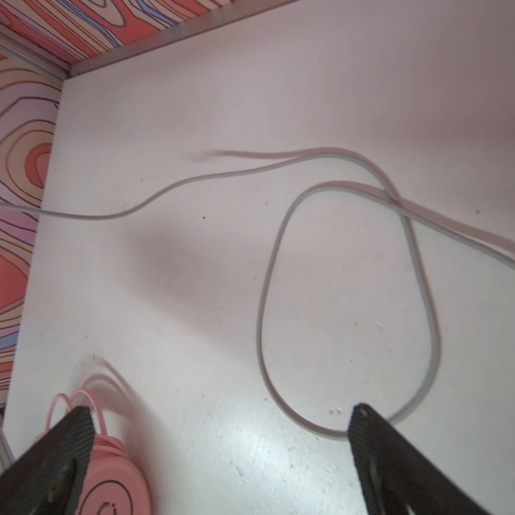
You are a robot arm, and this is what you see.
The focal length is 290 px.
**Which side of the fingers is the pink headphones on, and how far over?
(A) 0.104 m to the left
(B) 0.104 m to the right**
(A) 0.104 m to the left

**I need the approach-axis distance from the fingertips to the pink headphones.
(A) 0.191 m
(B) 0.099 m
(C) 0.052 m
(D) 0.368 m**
(B) 0.099 m

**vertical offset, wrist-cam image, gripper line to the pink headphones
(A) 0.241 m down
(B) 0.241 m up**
(A) 0.241 m down

